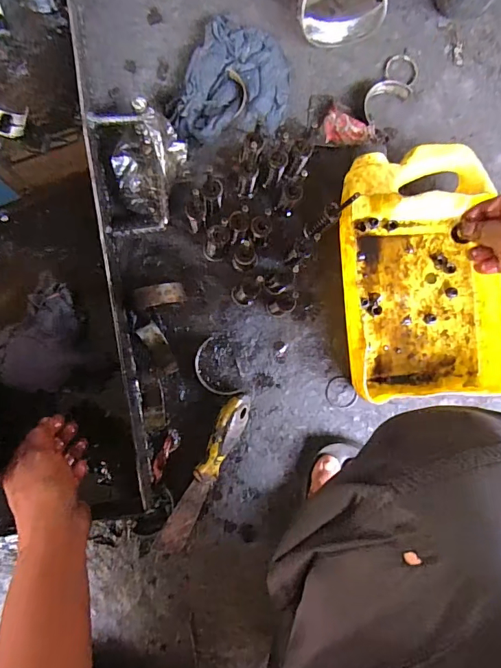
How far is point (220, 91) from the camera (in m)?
0.512
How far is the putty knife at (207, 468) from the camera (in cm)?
51.3
